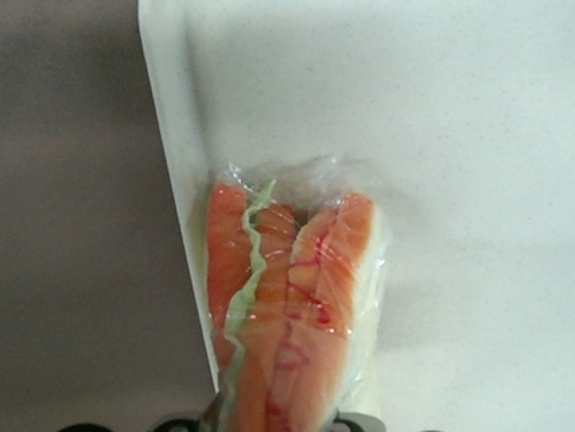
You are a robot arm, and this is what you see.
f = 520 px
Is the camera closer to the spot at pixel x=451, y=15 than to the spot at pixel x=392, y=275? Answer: Yes
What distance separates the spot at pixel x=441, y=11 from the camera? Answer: Approximately 0.159 meters
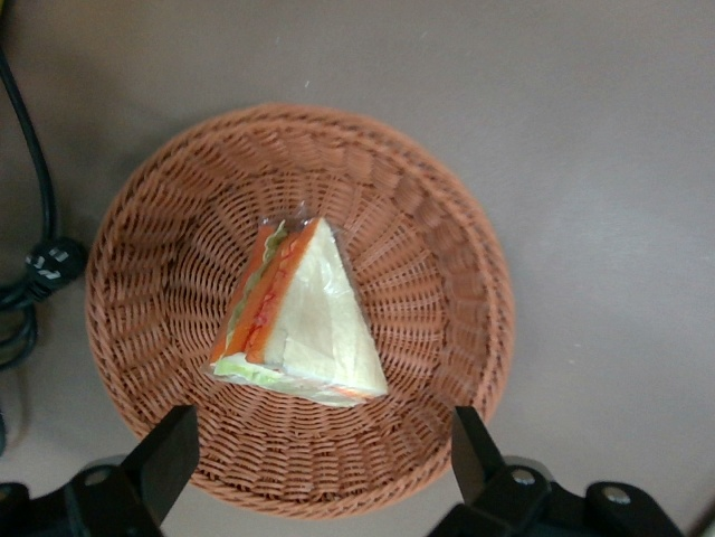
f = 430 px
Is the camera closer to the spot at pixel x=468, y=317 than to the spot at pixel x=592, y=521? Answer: No
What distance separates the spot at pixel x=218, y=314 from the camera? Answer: Approximately 0.335 meters
